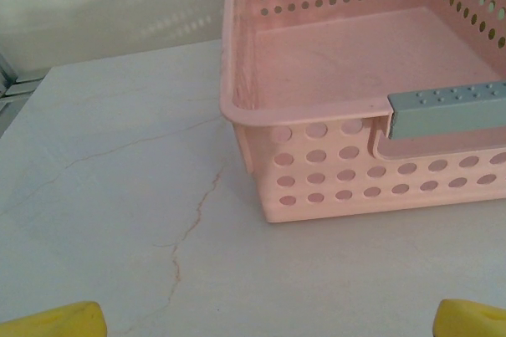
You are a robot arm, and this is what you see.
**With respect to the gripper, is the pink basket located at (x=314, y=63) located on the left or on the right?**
Right

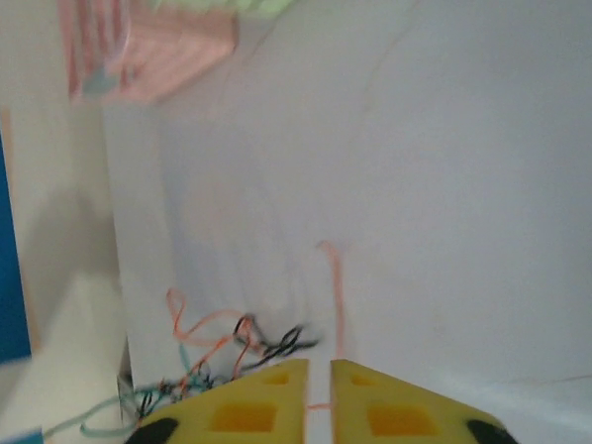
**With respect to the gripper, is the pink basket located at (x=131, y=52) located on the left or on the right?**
Left

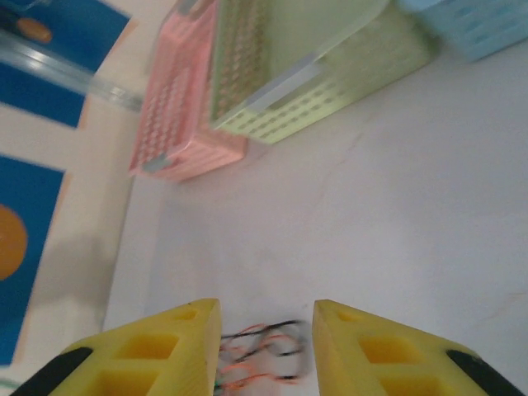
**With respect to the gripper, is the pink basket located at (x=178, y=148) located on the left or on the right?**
Left

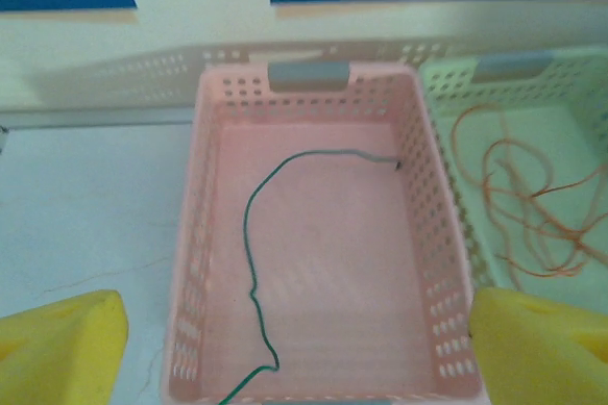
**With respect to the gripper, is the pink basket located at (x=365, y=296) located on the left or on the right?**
Right

